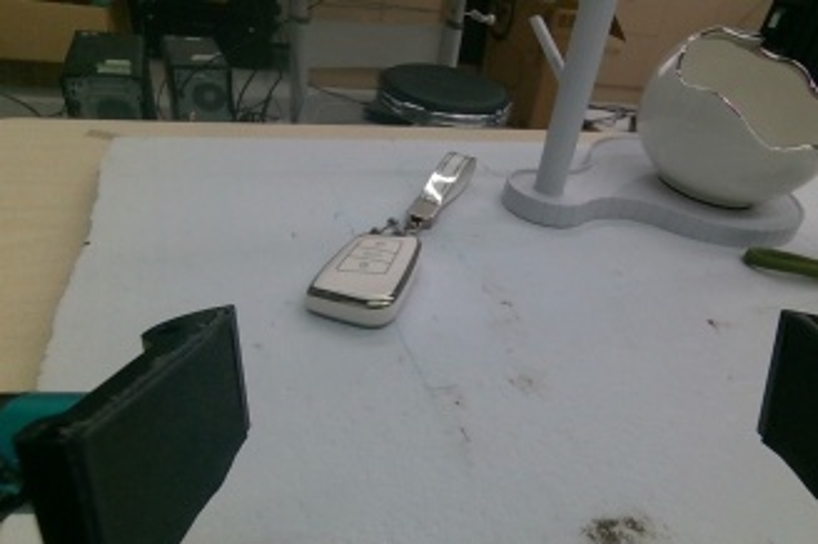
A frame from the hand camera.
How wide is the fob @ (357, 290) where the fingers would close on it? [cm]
~3.9 centimetres
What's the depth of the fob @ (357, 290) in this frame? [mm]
~240 millimetres
